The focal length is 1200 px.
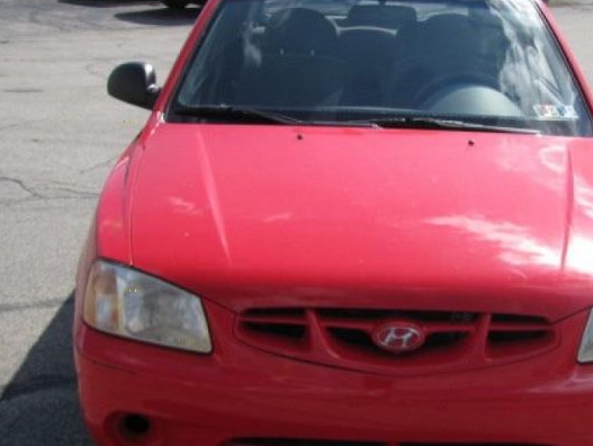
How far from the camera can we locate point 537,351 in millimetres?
3202

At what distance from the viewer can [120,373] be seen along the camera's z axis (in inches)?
128

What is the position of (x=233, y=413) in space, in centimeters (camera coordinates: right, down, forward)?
(-17, 50, 317)

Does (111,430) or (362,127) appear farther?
(362,127)

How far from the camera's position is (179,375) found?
3.20 m

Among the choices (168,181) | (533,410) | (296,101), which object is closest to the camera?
(533,410)

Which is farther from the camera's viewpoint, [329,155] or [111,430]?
[329,155]

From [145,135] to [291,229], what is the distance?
111 centimetres

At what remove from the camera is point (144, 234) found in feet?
11.6

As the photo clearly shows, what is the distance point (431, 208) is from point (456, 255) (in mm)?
346

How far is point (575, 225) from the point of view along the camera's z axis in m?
3.60

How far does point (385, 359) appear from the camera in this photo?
319 centimetres

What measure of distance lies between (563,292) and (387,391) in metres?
0.56

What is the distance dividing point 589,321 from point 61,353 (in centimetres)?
247

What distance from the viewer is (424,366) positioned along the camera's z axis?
3175mm

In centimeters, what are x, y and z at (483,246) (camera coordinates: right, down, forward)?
(53, 7, 341)

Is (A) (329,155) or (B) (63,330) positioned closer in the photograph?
(A) (329,155)

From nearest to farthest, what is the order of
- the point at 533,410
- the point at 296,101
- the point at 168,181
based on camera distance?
the point at 533,410 → the point at 168,181 → the point at 296,101

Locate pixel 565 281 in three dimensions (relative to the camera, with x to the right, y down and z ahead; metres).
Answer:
(0.74, 0.16, 3.29)

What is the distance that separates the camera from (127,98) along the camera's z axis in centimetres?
506

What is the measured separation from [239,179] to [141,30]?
49.6ft

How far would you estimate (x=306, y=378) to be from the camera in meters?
3.15

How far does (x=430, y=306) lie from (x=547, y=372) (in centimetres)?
36
